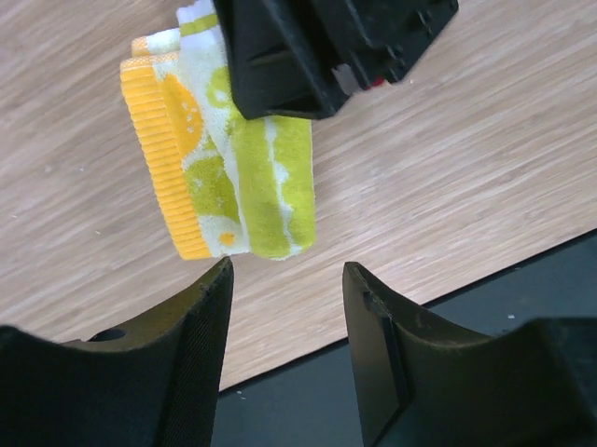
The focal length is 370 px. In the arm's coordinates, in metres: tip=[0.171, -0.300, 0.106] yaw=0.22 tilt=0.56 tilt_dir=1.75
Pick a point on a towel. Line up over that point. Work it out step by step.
Towel: pixel (233, 176)
Spot straight below the gripper: (289, 231)
Error right in the image ≈ -0.030 m
Error up in the image ≈ 0.026 m
Image right, in the arm's axes = (cos(yaw), sin(yaw)) = (cos(0.22), sin(0.22)) = (0.976, 0.218)
Image up, in the arm's axes = (-sin(yaw), cos(yaw)) = (-0.218, 0.976)
Move = error right * image right + error up * image up = -0.030 * (0.976, 0.218) + 0.026 * (-0.218, 0.976) = (-0.035, 0.019) m
New position = tip + move = (0.171, -0.300) + (-0.035, 0.019) = (0.136, -0.281) m
Length of the move = sqrt((-0.035)^2 + 0.019^2) = 0.040 m
Lined up already (within 0.02 m)? 0.040 >= 0.02, so no
